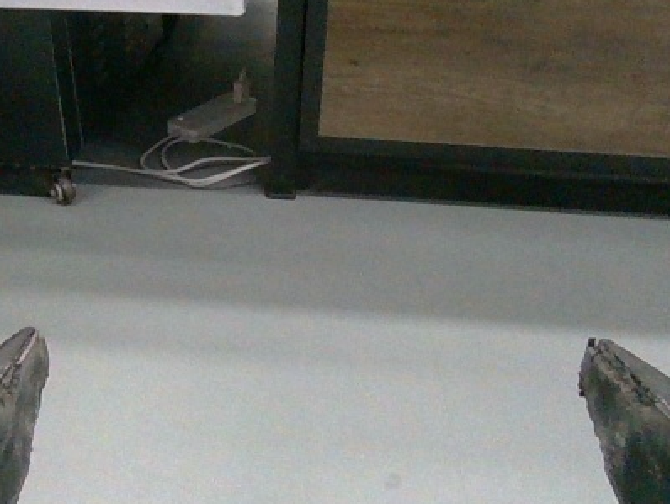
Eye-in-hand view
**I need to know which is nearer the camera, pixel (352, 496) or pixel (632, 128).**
pixel (352, 496)

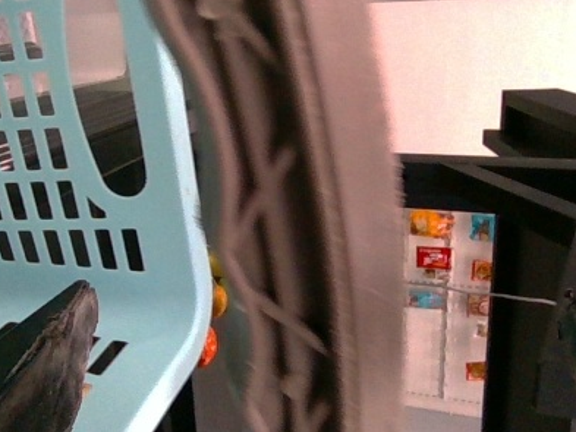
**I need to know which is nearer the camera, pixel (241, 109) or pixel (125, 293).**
pixel (241, 109)

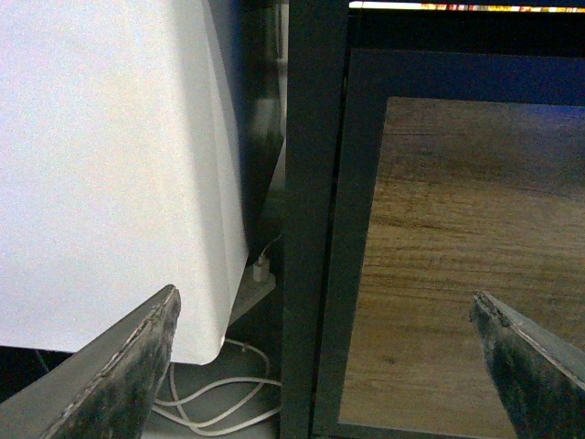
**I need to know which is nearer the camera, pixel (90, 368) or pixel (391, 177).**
pixel (90, 368)

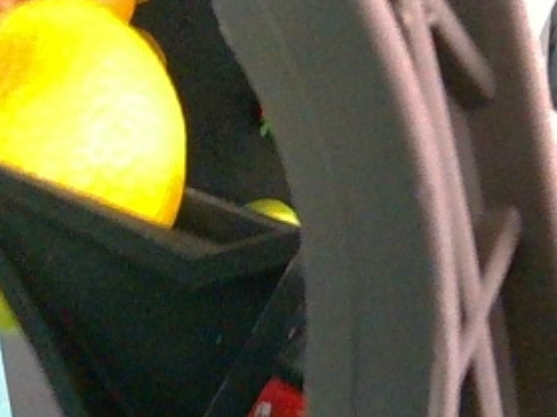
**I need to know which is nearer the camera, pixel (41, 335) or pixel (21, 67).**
pixel (41, 335)

